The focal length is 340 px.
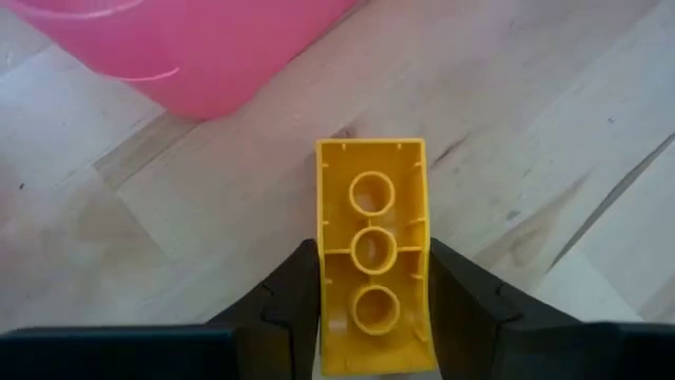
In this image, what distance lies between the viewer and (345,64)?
12.7cm

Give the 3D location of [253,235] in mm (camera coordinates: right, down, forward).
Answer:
(-29, 14, 114)

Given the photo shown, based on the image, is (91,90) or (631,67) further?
(631,67)

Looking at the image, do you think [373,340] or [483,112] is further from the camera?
[483,112]

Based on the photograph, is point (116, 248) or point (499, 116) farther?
point (499, 116)

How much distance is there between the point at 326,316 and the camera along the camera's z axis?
0.093 m

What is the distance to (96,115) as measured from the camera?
0.377ft

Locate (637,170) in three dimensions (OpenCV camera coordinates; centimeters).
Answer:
(11.6, -0.9, 13.1)

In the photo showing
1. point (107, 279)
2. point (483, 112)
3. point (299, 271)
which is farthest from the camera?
point (483, 112)

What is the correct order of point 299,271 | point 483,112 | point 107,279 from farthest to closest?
point 483,112, point 107,279, point 299,271

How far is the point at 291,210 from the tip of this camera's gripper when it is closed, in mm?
30

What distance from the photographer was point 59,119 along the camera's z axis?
0.114 metres

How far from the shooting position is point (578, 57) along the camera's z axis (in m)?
0.137

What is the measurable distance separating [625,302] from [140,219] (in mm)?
172

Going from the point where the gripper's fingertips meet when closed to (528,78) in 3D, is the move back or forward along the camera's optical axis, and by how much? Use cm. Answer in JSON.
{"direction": "forward", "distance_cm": 2.4}

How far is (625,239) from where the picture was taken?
0.126m

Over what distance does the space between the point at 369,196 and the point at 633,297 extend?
0.348 feet

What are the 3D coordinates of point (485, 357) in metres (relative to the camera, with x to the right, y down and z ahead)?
(0.028, 0.031, 0.065)

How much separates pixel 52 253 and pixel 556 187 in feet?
0.572

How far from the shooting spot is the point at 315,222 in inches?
4.57

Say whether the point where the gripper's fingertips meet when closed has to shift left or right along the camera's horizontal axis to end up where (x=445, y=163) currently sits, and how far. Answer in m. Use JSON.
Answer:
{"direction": "right", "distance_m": 0.028}

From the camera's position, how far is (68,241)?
0.354 feet

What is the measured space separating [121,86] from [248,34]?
6.2cm

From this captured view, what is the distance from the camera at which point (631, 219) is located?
0.419ft

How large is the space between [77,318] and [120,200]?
0.038 metres

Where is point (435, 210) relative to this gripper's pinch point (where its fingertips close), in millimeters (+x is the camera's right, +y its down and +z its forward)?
(23, -13, 12)

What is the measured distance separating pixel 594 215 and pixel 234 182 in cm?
13.2
